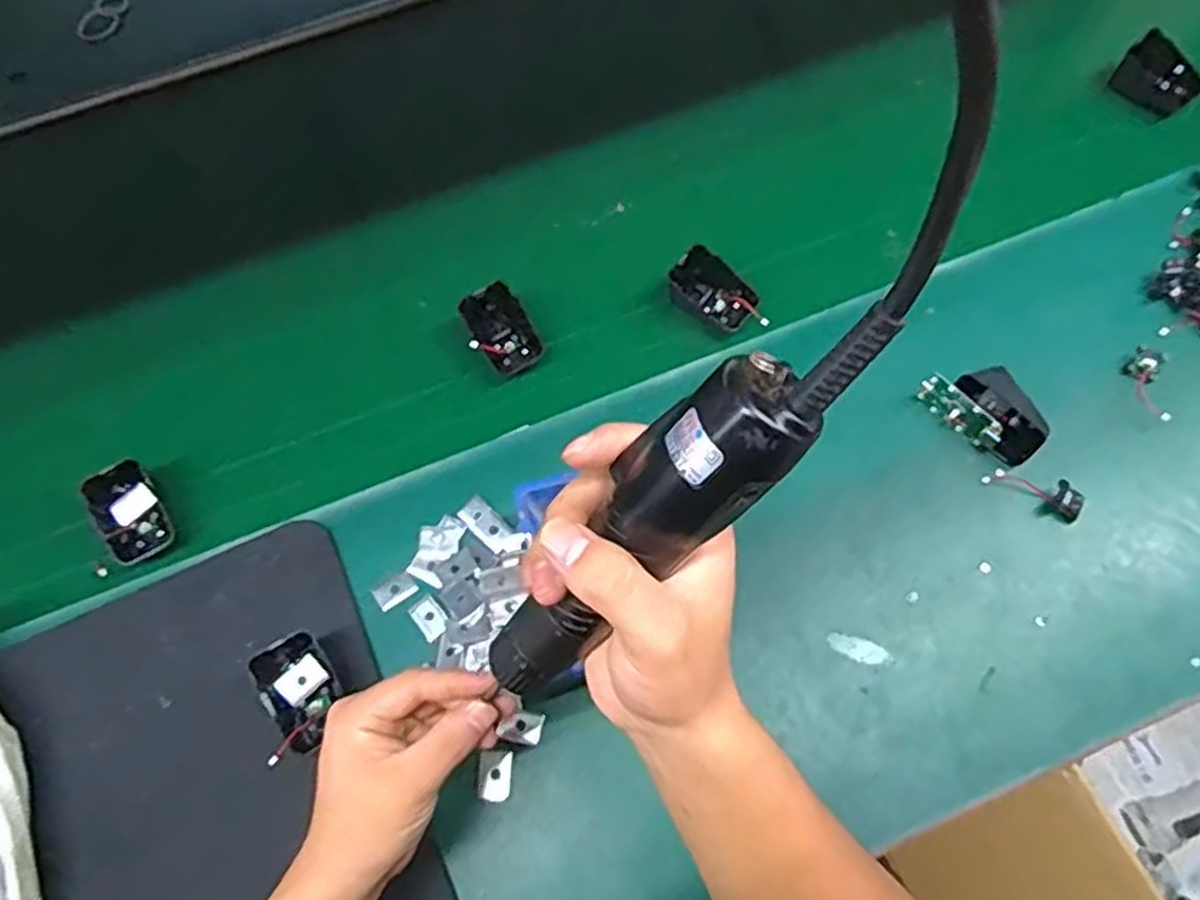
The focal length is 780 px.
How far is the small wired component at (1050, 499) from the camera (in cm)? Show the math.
Opposite edges: (985, 475), (1077, 519)
Physical size: about 7.1 cm
Size in the image = sqrt((1077 - 985)^2 + (519 - 475)^2) = 102 px
Depth = focal length * physical size / size in the image = 780 * 7.1 / 102 = 54.3 cm
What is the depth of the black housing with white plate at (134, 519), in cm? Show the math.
Opposite edges: (106, 468), (151, 558)
Physical size: about 7.2 cm
Size in the image = sqrt((151 - 106)^2 + (558 - 468)^2) = 101 px
Depth = focal length * physical size / size in the image = 780 * 7.2 / 101 = 55.6 cm
